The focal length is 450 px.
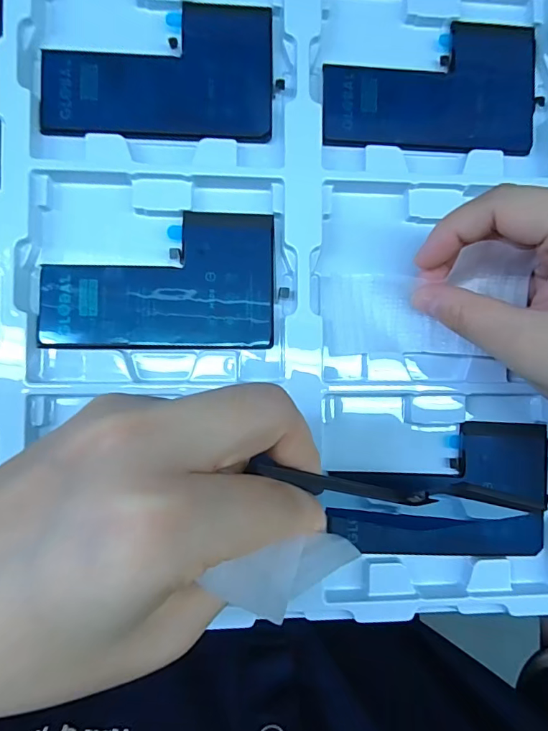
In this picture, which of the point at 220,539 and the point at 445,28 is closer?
the point at 220,539

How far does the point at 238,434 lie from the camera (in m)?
0.125

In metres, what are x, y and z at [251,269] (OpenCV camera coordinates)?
(-0.011, -0.046, 0.221)

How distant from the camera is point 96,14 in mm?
225

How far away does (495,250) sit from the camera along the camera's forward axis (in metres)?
0.193

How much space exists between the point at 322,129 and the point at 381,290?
0.083 metres

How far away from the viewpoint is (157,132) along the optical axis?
221 mm

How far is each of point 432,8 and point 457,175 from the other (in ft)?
0.282

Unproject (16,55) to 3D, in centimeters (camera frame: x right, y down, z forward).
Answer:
(-11.8, -14.2, 21.5)

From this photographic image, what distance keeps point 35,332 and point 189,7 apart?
0.174 m

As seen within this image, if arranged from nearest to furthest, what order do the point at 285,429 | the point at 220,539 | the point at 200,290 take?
the point at 220,539 < the point at 285,429 < the point at 200,290

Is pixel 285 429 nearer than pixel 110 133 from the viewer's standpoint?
Yes

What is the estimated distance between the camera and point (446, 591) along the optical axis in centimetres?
21.9

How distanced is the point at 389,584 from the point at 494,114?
0.242m

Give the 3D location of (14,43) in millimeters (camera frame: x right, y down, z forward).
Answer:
(-119, -147, 215)

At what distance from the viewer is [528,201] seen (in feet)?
0.546

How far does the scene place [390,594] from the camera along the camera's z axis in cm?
21.3

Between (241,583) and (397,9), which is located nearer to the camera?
(241,583)

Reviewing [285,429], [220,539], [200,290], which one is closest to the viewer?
[220,539]

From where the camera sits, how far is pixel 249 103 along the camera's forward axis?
0.737 feet

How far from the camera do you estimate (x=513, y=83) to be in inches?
9.17

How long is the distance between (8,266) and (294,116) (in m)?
0.150
